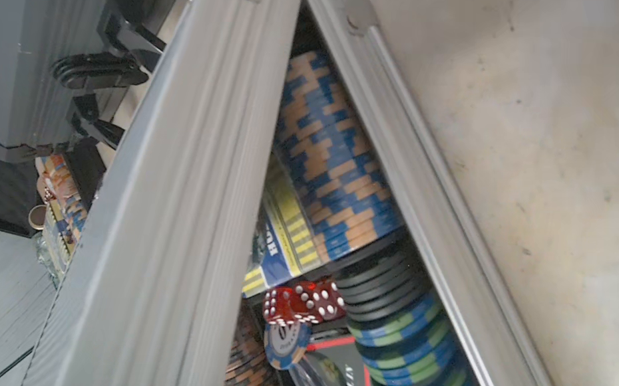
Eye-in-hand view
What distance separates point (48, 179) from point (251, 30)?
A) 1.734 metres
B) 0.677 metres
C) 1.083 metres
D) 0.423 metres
D) 0.423 metres
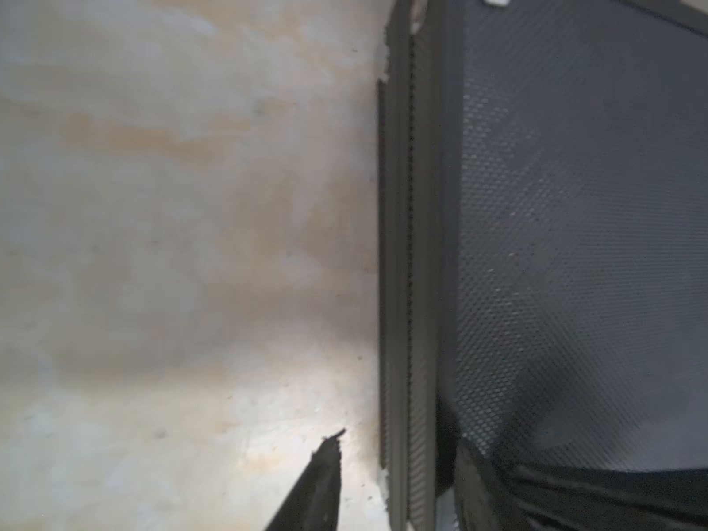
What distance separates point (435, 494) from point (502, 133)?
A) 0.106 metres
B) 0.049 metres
A) 0.106 metres
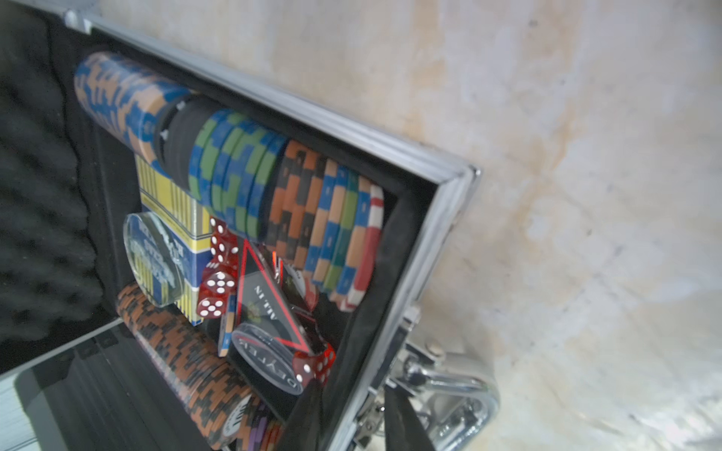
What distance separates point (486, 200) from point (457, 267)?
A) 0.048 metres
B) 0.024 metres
B) 0.024 metres
